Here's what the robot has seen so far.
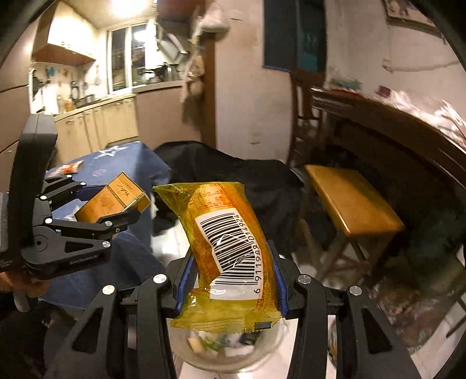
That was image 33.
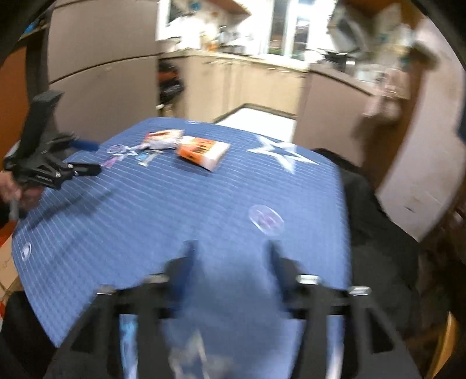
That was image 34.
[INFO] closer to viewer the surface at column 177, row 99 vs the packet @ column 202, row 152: packet @ column 202, row 152
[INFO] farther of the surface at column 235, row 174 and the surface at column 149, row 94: surface at column 149, row 94
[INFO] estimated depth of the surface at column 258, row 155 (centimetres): 37
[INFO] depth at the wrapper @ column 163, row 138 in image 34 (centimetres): 35
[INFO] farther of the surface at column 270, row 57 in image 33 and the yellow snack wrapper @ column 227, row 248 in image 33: surface at column 270, row 57 in image 33
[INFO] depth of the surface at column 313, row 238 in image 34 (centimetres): 23
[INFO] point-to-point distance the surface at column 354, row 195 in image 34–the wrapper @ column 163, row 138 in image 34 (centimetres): 75
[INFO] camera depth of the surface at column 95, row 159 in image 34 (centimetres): 32
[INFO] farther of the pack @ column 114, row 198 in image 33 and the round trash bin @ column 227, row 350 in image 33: round trash bin
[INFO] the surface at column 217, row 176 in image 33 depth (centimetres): 114
